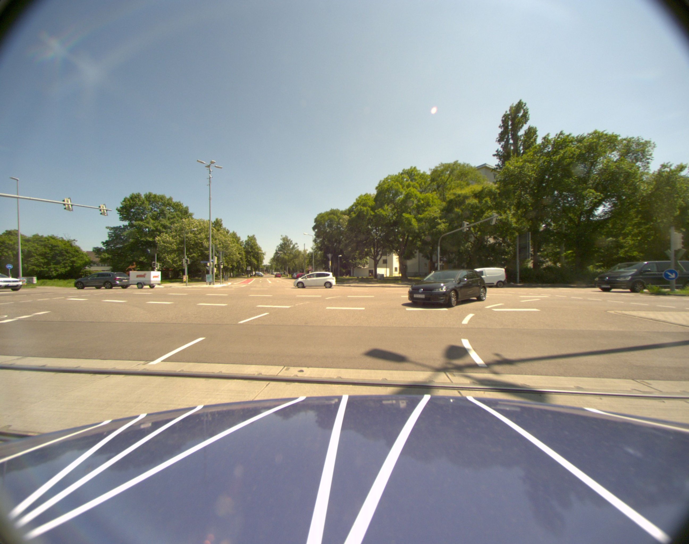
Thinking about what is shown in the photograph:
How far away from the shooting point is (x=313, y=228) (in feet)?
251

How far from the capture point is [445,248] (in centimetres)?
2725

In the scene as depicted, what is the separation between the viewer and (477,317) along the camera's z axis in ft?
26.2

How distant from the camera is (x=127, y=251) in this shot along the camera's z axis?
52.5 m

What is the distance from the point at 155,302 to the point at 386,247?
4360cm

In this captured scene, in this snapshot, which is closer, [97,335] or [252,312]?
[97,335]

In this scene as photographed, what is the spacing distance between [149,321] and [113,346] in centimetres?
272

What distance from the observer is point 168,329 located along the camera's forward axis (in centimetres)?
686

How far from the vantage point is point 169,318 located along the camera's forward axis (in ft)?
27.3

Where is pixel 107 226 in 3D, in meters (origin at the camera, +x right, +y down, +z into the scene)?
(-53.18, -10.80, 53.99)

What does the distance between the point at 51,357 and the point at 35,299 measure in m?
15.4

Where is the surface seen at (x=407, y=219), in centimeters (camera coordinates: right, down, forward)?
(788, -697, 3071)

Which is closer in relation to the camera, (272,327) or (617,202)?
(272,327)

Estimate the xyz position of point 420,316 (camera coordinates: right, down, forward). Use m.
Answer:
(2.59, 1.44, 8.37)

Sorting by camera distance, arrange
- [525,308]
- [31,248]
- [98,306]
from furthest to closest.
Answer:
1. [31,248]
2. [98,306]
3. [525,308]

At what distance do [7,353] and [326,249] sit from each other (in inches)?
2967

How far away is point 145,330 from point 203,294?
10.6m

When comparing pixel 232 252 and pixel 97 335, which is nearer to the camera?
pixel 97 335

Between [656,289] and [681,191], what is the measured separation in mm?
18808

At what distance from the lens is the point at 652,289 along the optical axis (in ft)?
42.5

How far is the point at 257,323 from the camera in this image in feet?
24.6

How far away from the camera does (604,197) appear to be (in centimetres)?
2445

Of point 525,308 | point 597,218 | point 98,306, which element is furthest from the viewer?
point 597,218
